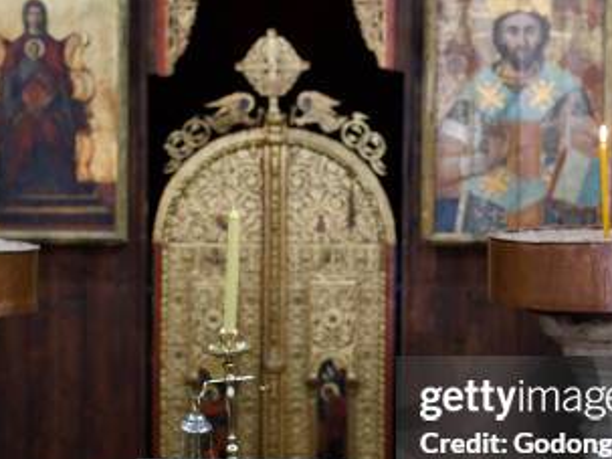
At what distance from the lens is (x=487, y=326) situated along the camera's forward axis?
17.1 feet

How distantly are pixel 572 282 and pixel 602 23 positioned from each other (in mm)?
1560

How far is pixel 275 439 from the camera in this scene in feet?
17.4

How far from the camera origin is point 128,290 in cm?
521

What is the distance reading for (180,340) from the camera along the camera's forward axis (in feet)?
17.2

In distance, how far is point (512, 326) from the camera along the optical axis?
206 inches

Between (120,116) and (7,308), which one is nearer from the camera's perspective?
(7,308)

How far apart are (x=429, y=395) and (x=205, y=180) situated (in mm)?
966

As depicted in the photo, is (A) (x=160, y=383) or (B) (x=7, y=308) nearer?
(B) (x=7, y=308)

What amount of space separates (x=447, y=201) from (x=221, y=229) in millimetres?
699

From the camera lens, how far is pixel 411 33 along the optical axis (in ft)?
16.9

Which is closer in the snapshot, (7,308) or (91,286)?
(7,308)

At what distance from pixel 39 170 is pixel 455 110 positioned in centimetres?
127

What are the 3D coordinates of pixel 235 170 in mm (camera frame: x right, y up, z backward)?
(-217, 180, -5232)

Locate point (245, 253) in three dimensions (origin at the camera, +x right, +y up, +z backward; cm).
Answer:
(-19, -8, -527)

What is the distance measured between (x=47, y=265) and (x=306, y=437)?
3.15ft

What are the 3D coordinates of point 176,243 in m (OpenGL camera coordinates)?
(-0.40, -0.04, -5.23)

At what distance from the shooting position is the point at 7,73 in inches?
201

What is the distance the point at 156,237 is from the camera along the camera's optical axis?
5.21 m

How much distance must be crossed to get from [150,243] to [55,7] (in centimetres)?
77

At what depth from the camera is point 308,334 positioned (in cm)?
527
